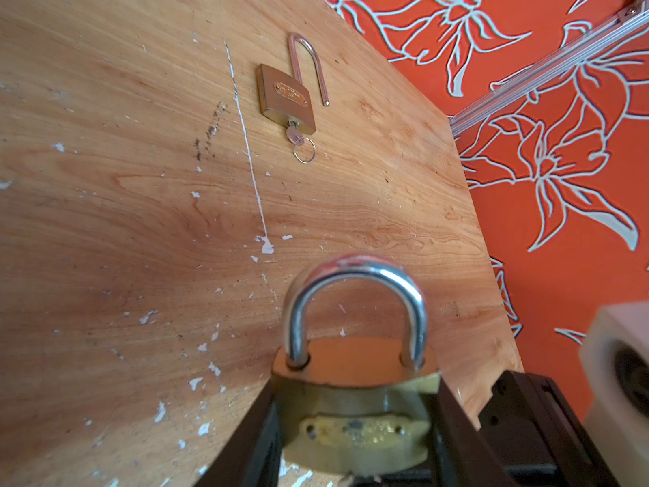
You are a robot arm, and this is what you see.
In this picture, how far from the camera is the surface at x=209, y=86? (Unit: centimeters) 22.2 centimeters.
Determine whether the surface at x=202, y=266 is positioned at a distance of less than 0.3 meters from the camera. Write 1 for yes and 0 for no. 1
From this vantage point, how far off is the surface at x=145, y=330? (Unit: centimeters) 15.4 centimeters.
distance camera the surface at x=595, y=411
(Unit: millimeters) 107 millimeters.
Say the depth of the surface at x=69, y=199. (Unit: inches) 5.9 inches.
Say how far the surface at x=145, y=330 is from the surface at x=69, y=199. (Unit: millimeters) 72 millimeters.
